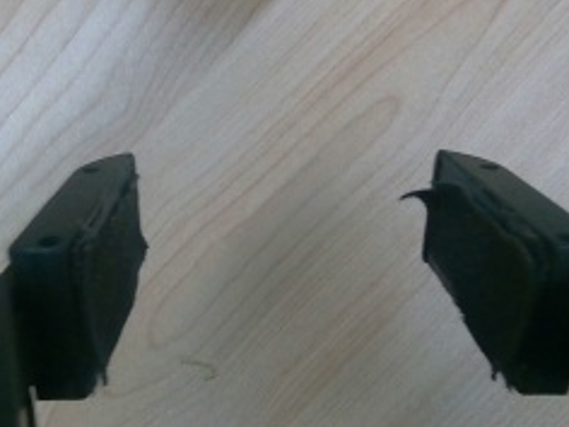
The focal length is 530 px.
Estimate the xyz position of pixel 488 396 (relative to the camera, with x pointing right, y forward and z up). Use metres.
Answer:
(0.059, 0.158, -0.053)

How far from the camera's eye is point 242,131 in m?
0.152

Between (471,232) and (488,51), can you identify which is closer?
(471,232)

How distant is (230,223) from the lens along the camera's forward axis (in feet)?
0.514

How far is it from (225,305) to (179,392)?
3.4 cm

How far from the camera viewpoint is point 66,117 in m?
0.156

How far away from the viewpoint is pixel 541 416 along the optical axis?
0.158m

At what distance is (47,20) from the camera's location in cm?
15.1

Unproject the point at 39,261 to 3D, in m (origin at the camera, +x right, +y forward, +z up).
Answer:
(-0.034, 0.070, -0.007)

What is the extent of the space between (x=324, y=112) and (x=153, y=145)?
52 millimetres

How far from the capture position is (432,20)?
0.142 meters

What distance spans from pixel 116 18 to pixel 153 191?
0.052m

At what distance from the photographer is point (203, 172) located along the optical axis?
0.155 m

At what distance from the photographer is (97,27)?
150mm

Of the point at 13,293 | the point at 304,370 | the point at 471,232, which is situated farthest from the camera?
the point at 304,370

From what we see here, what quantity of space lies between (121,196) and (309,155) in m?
0.073

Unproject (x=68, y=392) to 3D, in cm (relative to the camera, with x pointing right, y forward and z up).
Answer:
(-3.3, 7.7, -2.7)

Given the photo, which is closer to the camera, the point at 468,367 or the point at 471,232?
the point at 471,232

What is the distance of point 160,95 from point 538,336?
11.7 centimetres

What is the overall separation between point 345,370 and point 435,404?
0.028 m

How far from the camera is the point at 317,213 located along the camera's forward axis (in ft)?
0.505

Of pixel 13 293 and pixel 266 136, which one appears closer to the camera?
pixel 13 293

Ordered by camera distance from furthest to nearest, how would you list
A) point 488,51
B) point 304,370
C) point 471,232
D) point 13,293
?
point 304,370, point 488,51, point 471,232, point 13,293
